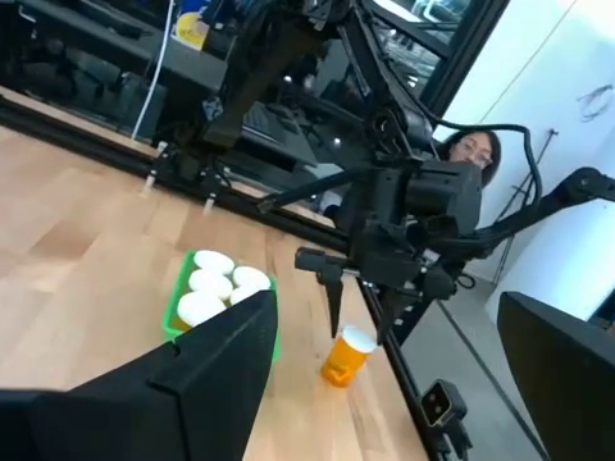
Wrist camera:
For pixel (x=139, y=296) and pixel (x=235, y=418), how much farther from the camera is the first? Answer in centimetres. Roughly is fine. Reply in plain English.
40 cm, approximately.
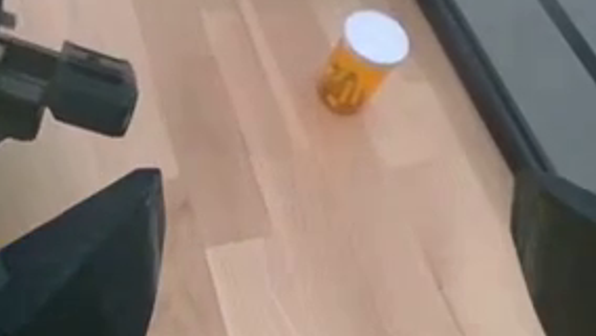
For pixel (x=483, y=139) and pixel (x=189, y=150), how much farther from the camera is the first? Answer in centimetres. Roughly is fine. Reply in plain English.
9 cm, approximately.
